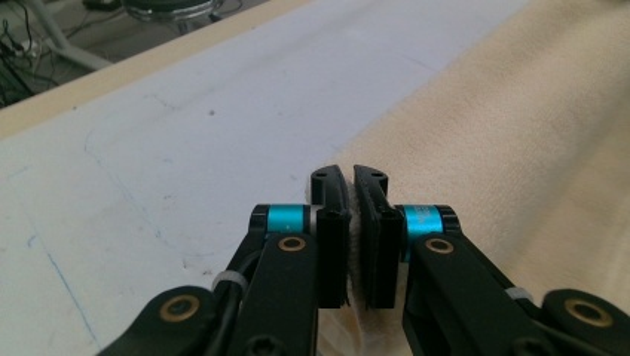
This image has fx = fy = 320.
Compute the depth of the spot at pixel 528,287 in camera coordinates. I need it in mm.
Roughly 178 mm from the viewpoint.
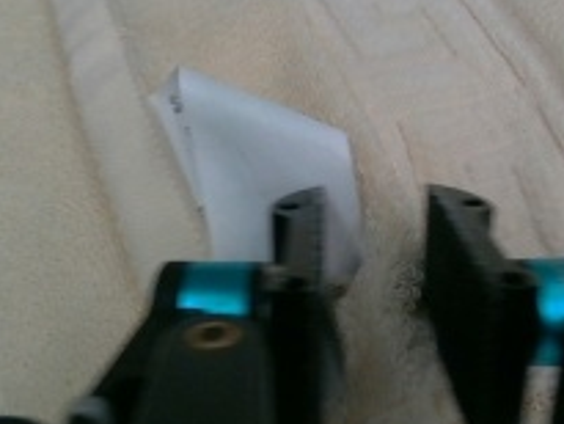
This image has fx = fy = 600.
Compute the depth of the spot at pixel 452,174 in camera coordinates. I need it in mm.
Roughly 129 mm from the viewpoint.
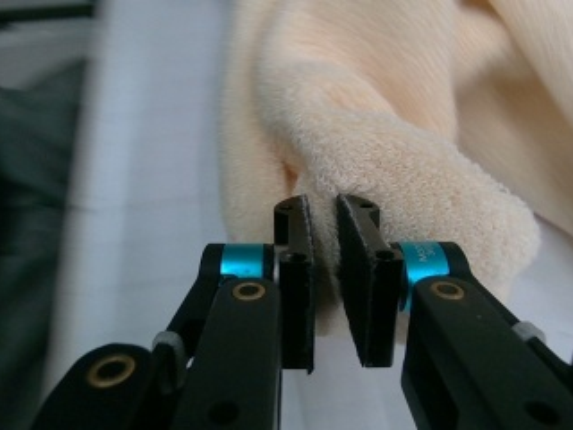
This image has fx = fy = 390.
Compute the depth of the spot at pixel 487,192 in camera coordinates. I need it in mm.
Roughly 106 mm from the viewpoint.
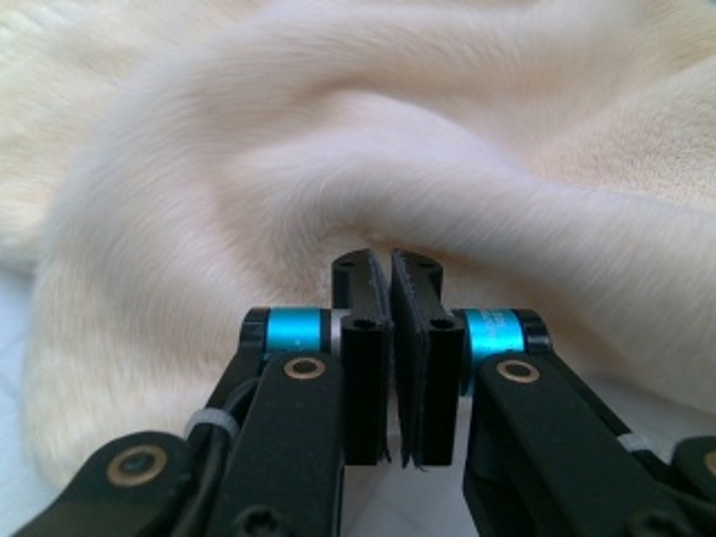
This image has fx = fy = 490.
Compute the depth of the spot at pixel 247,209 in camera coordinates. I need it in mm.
Roughly 141 mm from the viewpoint.
